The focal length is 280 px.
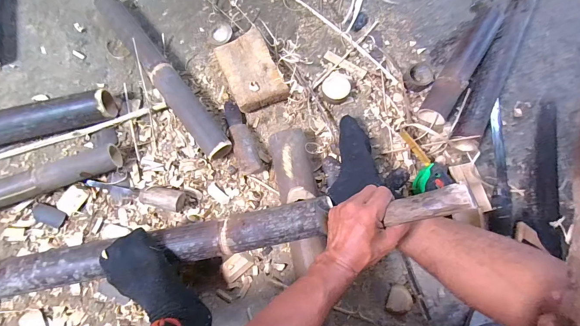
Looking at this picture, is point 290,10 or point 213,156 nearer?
point 213,156

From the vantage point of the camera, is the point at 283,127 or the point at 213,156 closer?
the point at 213,156

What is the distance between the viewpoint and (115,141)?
0.614m

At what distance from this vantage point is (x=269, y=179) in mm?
608

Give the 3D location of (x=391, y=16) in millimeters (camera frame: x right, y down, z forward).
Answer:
(250, -361, 695)

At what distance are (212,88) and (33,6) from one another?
473 mm

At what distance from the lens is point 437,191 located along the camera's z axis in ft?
1.151

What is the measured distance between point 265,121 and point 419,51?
15.94 inches

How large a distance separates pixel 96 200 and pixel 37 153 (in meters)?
0.177

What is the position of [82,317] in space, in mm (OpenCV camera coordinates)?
(-402, 298, 557)

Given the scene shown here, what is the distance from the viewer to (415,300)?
0.553 meters

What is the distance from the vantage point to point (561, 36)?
688mm

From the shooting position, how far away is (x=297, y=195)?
54.9 cm

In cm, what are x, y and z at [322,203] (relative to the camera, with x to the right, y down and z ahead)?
(5.9, 7.1, 50.8)

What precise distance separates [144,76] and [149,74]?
1.6 cm

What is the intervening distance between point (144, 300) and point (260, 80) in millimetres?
458

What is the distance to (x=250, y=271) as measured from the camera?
0.573 m

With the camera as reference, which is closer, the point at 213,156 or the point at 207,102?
the point at 213,156

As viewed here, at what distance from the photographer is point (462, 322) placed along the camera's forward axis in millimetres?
533

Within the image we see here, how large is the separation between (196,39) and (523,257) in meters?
0.736

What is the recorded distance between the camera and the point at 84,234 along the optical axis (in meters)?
0.579
